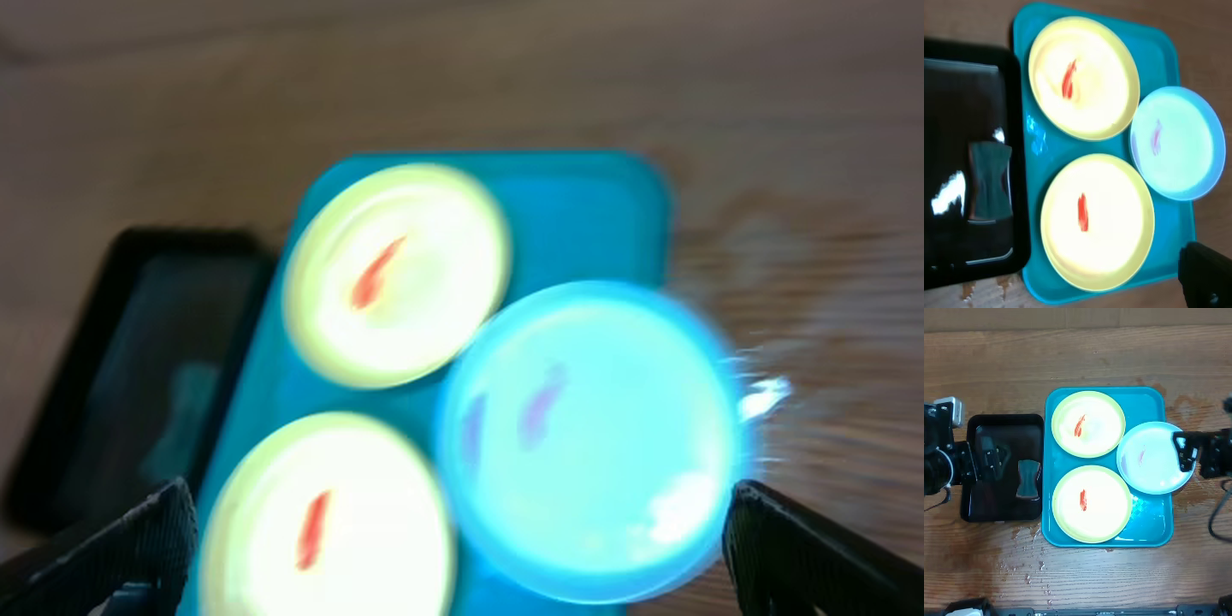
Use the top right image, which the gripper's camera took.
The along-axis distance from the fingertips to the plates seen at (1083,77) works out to 0.36 m.
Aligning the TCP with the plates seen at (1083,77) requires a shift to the right.
